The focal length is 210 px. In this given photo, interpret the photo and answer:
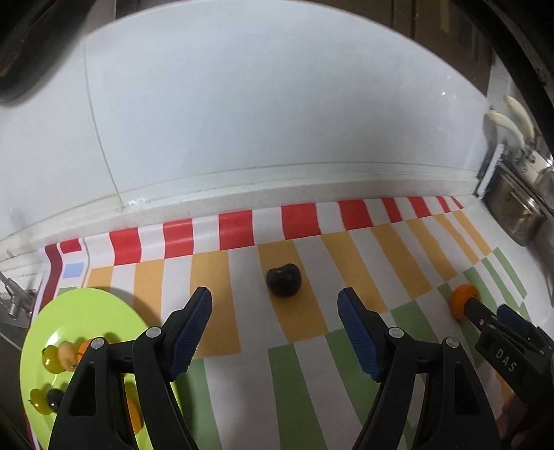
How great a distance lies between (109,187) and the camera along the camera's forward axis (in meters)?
0.180

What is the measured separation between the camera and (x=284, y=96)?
17.3 cm

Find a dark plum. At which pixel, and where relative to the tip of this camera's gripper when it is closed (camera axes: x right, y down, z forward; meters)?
(284, 279), offset (0.008, 0.002, 0.041)

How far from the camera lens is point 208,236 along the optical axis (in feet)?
0.736

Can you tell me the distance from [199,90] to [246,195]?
0.121 metres

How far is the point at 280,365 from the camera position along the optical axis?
0.140 metres

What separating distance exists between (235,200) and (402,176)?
0.247m

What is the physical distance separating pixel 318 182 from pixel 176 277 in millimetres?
188

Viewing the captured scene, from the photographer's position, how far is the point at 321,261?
0.699 feet

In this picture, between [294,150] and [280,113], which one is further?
[294,150]

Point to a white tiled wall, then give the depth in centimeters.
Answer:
(277,121), 19.0 centimeters

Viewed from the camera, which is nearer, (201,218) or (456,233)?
(201,218)

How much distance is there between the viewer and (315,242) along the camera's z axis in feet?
0.758

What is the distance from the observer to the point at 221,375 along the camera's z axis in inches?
5.18

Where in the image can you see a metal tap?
(14,298)

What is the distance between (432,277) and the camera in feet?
0.647

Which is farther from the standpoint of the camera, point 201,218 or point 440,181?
point 440,181

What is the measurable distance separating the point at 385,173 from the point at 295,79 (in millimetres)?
184

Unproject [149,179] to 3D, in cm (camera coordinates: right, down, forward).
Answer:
(-13.4, -5.9, 19.4)

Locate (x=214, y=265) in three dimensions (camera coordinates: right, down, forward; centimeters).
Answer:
(-6.0, 3.0, 20.5)

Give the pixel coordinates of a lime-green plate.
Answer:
[87,312]
